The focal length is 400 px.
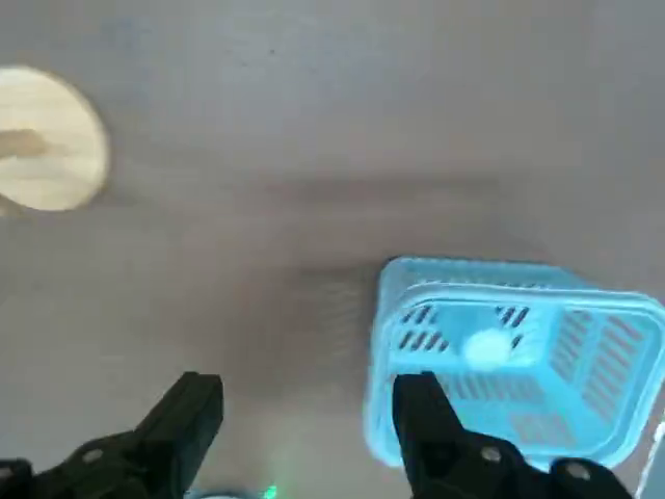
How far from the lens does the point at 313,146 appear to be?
0.45 m

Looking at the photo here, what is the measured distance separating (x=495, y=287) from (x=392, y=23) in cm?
28.5

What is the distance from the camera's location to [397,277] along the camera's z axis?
43.8 cm

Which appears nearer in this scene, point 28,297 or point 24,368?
point 28,297

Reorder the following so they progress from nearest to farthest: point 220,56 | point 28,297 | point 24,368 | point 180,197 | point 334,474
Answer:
point 220,56
point 180,197
point 28,297
point 24,368
point 334,474

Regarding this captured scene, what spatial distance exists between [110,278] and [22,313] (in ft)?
0.42

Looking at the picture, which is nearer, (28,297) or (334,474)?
(28,297)

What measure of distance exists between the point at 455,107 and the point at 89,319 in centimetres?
51.4

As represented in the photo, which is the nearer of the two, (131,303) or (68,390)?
(131,303)

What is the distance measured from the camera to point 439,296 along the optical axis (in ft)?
1.12

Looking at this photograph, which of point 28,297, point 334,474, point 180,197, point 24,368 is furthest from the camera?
point 334,474

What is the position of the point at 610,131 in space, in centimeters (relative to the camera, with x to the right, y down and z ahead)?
(31.1, -13.8, 45.1)

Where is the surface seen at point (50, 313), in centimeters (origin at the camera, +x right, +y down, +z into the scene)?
(-36.3, 7.6, 50.7)

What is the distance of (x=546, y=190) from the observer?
0.47 m

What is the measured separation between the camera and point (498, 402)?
49.2 cm

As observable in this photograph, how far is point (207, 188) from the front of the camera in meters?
0.46

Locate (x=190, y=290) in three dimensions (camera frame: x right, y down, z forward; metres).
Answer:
(-0.181, 0.046, 0.501)

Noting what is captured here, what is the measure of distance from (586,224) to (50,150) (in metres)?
0.62

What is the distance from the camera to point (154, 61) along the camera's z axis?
0.42m

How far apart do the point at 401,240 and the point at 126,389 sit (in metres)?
0.42

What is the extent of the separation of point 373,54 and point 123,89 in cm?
26.9

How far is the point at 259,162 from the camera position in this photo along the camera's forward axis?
0.45 metres

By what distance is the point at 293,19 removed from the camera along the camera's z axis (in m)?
0.41
